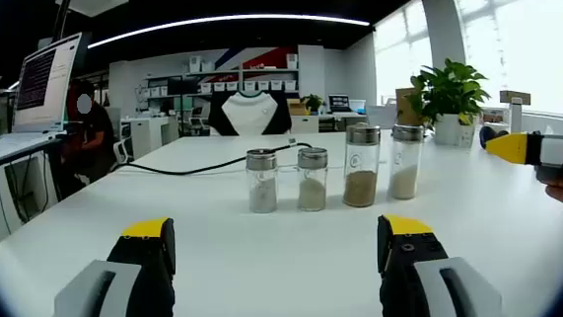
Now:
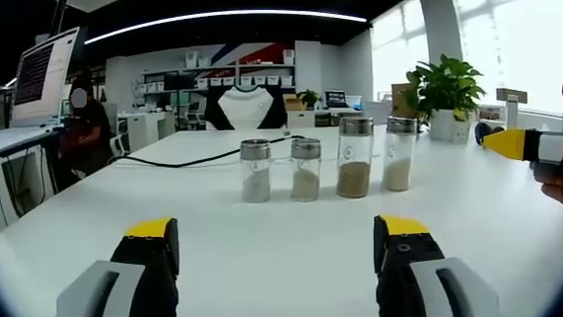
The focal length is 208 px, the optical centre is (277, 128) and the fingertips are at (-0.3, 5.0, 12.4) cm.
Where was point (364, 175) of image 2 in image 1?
[371, 184]
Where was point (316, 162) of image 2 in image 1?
[323, 171]
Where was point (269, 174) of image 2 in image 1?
[275, 183]
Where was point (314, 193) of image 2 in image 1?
[321, 202]
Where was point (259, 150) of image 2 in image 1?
[266, 161]
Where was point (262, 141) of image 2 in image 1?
[268, 152]
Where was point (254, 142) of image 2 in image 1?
[261, 152]
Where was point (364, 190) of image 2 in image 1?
[371, 199]
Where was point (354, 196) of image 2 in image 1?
[361, 205]
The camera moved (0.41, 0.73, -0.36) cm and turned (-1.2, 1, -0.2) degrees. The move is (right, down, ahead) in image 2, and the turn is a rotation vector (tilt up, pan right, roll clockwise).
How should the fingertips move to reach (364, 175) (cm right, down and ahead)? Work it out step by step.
Match in image 1: (371, 184)
Lens distortion: too large to triangulate
Depth by eye ≈ 29.9 cm
Right of the camera ≈ 13.5 cm
Down from the camera ≈ 7.2 cm
From the fingertips = (right, down, depth) - fingertips = (13.5, 7.2, 29.9) - (-0.3, 5.0, 12.4) = (13.8, 2.2, 17.5) cm
Between the fingers? no
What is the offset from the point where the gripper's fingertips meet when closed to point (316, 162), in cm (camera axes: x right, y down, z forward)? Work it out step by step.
Match in image 1: (323, 171)
Lens distortion: small
Corrected for the turn = (323, 171) rotated by (1.2, -1, 0.2) degrees = (319, 166)
Shift in y = 166 - 162 = 4 px, too small to triangulate
Depth by eye ≈ 30.0 cm
Right of the camera ≈ 5.8 cm
Down from the camera ≈ 4.9 cm
From the fingertips = (right, down, depth) - fingertips = (5.8, 4.9, 30.0) - (-0.3, 5.0, 12.4) = (6.1, -0.1, 17.6) cm
Between the fingers? no
